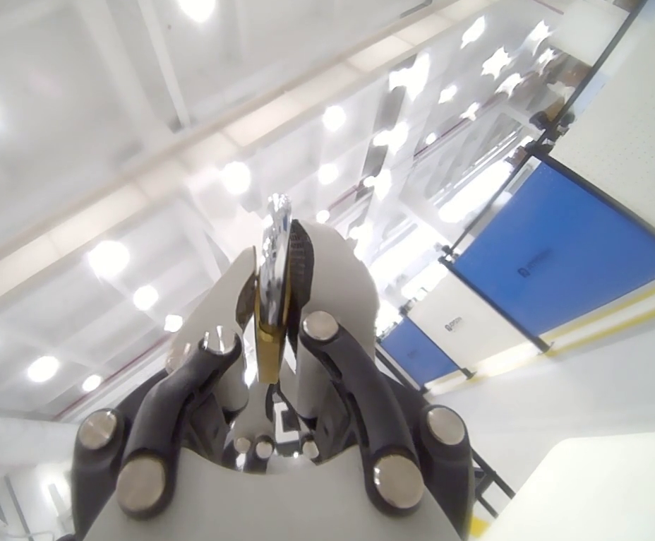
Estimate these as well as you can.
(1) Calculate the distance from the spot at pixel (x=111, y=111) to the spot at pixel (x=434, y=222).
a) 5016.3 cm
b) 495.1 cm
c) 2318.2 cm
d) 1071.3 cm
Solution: b)
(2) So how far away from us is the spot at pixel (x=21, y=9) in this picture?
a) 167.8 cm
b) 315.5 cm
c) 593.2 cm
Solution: a)
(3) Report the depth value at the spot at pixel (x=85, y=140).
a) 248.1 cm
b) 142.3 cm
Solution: a)
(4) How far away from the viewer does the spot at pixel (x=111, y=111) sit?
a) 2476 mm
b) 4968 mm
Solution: a)
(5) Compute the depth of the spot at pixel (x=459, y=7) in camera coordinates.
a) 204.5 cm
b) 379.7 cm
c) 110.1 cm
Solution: b)
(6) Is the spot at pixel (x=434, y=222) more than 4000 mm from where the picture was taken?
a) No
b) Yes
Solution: b)
